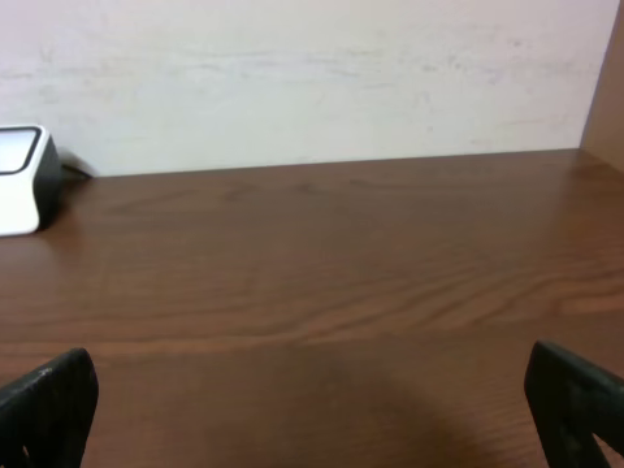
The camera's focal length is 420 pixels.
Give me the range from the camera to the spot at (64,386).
3.2 in
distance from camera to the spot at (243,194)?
20.6 in
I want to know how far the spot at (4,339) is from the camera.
12.4 in
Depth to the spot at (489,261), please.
15.7 in
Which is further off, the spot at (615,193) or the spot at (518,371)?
the spot at (615,193)
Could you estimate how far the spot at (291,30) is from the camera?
20.2 in
